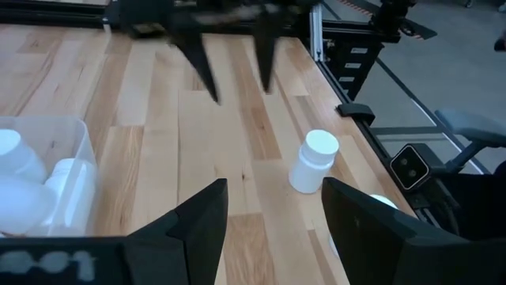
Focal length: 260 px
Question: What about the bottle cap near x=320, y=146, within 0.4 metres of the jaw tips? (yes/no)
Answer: Yes

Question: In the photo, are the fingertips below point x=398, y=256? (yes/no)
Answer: No

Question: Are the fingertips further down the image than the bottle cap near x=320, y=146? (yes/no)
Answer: Yes

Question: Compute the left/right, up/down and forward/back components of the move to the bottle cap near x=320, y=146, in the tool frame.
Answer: 0.056 metres to the right, 0.035 metres down and 0.150 metres forward

